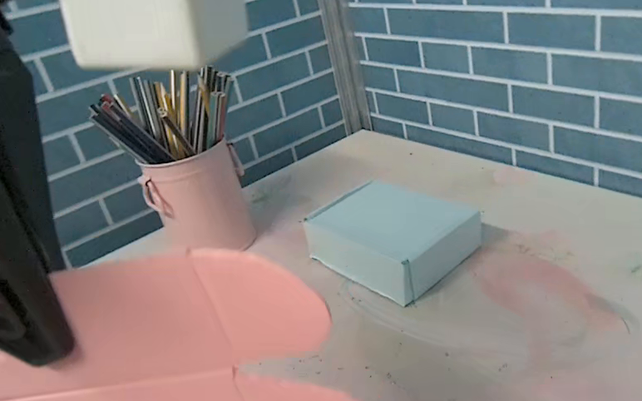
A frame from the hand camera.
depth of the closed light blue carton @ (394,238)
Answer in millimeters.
About 521 mm from the camera.
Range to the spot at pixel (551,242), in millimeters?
527 mm, roughly.
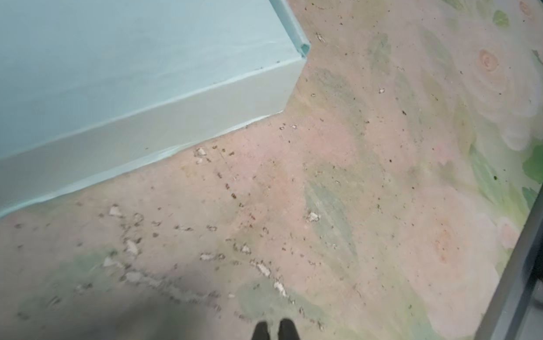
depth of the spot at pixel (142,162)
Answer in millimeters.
About 138 mm from the camera.
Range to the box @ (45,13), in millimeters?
101 mm, roughly.
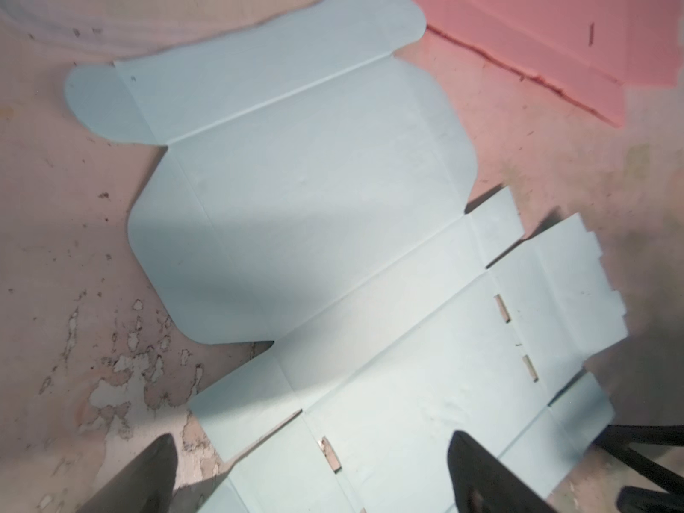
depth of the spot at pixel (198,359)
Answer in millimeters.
About 132 mm from the camera.
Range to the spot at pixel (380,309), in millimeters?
174 mm, roughly.
